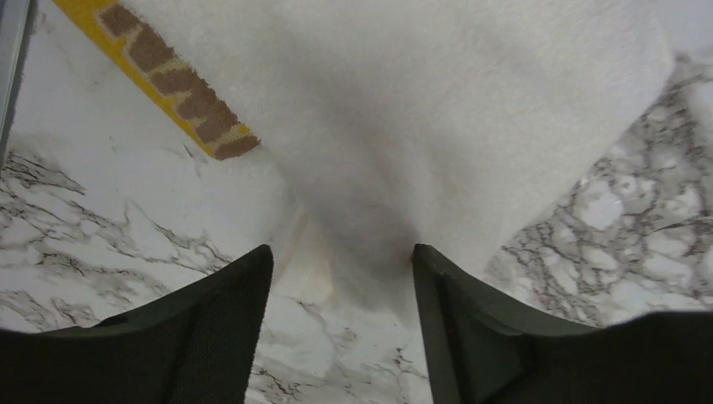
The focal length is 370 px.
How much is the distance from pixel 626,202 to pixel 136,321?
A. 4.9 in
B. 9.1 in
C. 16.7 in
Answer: B.
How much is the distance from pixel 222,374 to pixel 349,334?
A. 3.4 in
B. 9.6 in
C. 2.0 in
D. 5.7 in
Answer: D.
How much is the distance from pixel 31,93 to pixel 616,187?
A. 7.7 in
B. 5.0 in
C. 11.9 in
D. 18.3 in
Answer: C.
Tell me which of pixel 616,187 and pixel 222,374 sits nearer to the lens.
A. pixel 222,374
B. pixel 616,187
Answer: A.
